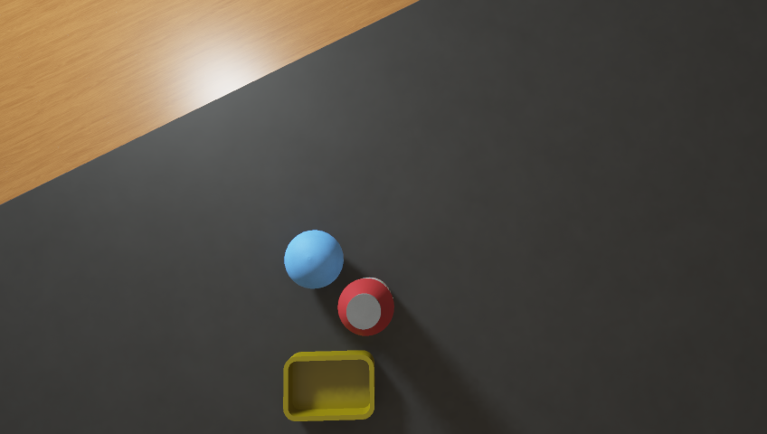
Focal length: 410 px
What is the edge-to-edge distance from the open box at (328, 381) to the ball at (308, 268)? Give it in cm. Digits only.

7.8

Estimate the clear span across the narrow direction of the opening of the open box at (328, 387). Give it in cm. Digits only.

6.1

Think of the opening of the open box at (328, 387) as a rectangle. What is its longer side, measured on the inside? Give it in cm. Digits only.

9.5

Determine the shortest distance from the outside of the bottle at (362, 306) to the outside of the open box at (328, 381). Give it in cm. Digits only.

3.5

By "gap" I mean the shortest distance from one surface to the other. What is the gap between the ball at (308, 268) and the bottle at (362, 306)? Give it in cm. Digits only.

2.0

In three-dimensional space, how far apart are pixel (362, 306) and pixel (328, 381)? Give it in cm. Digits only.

19.7

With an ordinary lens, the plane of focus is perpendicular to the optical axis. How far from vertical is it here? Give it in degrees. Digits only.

82

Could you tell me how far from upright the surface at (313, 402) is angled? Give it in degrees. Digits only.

90

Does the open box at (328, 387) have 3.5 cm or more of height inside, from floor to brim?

No

